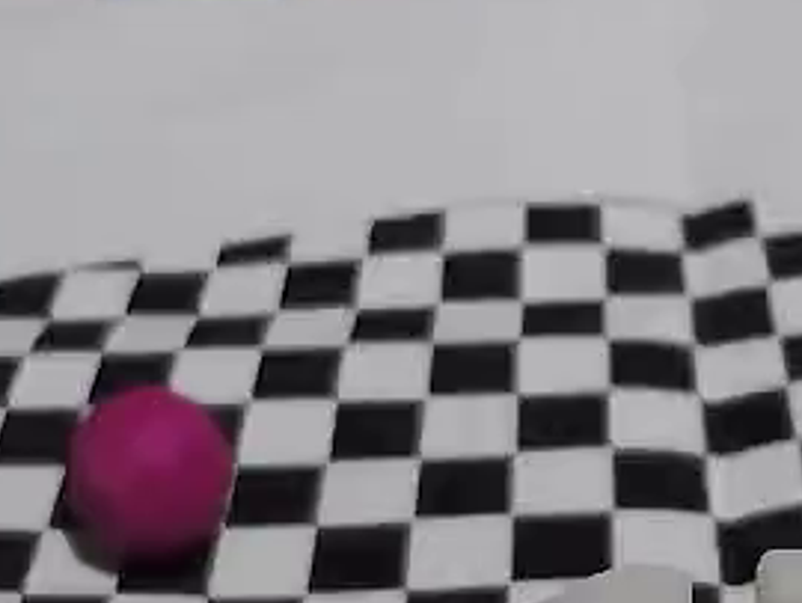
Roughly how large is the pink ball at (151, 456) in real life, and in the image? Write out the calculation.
True size ~ 3.3 cm
Opposite edges: (151, 387), (151, 553)
Apparent size = 553 - 387 = 166 px
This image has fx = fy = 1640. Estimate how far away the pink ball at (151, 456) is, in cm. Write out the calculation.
Distance from the camera = focal length * true size / apparent size = 1640 * 3.3 / 166 = 32.6 cm
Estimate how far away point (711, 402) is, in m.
0.36
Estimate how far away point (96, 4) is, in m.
0.55
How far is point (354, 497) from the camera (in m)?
0.33
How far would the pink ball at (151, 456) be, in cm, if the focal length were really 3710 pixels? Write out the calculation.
Distance from the camera = focal length * true size / apparent size = 3710 * 3.3 / 166 = 73.8 cm
